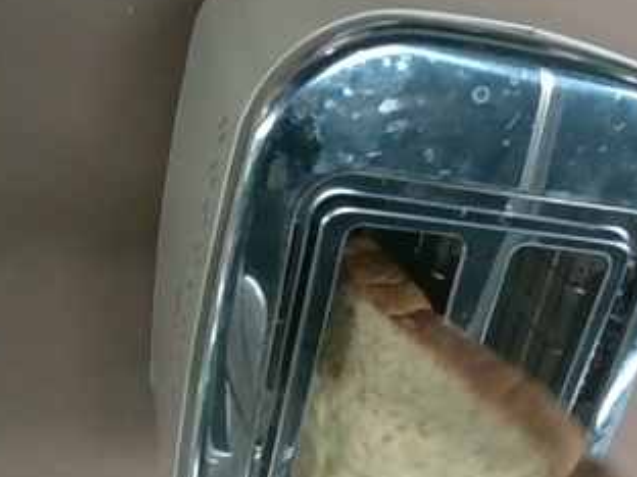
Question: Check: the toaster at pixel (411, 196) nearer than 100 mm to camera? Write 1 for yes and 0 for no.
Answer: 0

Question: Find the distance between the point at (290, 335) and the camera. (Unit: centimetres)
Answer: 23.1

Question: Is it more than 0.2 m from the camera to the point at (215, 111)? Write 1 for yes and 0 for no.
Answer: 1

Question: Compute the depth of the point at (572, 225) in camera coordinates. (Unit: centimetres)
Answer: 23.2

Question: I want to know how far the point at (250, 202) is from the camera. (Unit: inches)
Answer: 8.4

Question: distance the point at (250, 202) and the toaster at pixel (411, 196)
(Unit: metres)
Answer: 0.043

